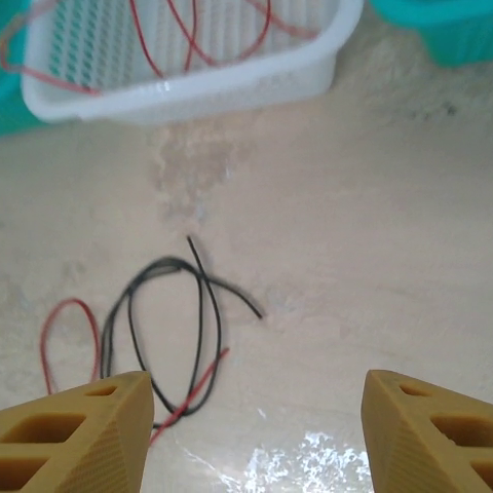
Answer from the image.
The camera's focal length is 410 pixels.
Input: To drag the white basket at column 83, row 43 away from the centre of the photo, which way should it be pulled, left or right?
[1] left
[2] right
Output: 1
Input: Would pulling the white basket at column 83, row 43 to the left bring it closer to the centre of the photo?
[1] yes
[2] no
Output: 2
